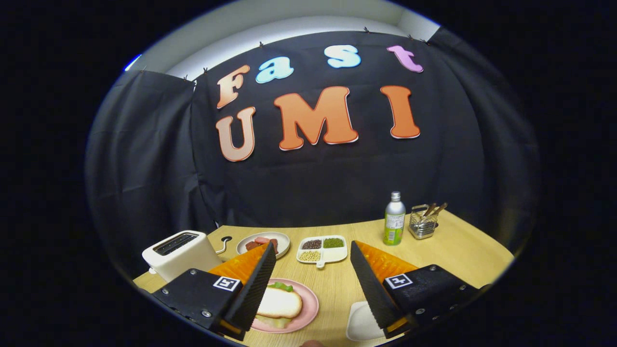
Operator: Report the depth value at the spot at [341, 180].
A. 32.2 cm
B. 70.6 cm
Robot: B. 70.6 cm
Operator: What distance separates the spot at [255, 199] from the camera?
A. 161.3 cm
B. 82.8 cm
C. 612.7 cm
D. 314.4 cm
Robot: B. 82.8 cm
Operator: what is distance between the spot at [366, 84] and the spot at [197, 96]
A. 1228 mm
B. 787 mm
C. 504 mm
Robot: A. 1228 mm
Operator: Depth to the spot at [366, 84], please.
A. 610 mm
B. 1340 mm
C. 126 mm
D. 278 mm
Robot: A. 610 mm
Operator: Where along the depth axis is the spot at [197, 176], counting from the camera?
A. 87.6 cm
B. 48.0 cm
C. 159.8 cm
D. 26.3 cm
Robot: A. 87.6 cm
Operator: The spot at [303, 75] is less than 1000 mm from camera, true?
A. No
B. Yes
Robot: B. Yes
